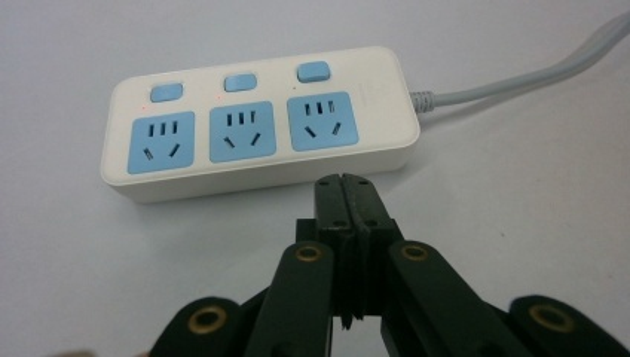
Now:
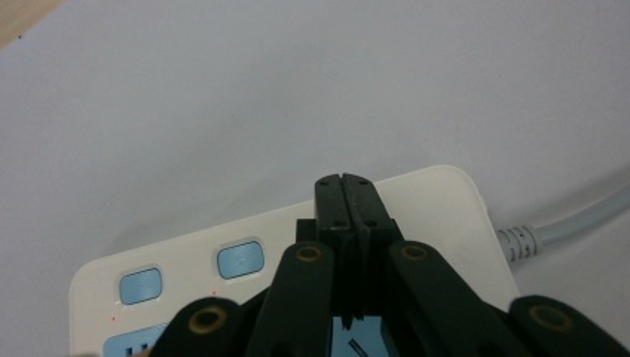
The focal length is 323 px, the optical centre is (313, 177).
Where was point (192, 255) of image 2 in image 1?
[207, 78]
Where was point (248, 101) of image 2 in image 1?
[256, 22]
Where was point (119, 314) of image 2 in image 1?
[148, 106]
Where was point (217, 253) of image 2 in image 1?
[225, 78]
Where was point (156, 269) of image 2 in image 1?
[179, 84]
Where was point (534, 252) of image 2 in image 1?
[430, 106]
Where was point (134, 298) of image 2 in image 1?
[160, 98]
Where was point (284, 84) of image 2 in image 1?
[283, 15]
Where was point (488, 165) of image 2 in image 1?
[413, 75]
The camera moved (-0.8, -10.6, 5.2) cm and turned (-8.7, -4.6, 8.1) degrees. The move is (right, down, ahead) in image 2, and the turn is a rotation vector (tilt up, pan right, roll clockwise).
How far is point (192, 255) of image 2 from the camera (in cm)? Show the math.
Same point in image 1: (207, 78)
Lens distortion: small
Corrected for the turn = (207, 78) rotated by (8.7, 4.6, -8.1) degrees = (213, 40)
Shift in y = 40 − 255 = -215 px
Pixels from centre = 40 − 177 = -137 px
Depth = (focal length × move down − pixels from centre × move ahead) / shift = (323 × (-10.6) − (-137) × 5.2) / (-215) = (-3423.8 − (-712.4)) / (-215) = -2711.4 / (-215) = 12.6 cm
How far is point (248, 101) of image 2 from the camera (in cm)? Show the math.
Same point in image 1: (256, 22)
Lens distortion: small
Corrected for the turn = (256, 22) rotated by (8.7, 4.6, -8.1) degrees = (252, -32)
Shift in y = -32 − 101 = -133 px
Pixels from centre = -32 − 177 = -209 px
Depth = (focal length × move down − pixels from centre × move ahead) / shift = (323 × (-10.6) − (-209) × 5.2) / (-133) = (-3423.8 − (-1086.8)) / (-133) = -2337 / (-133) = 17.6 cm
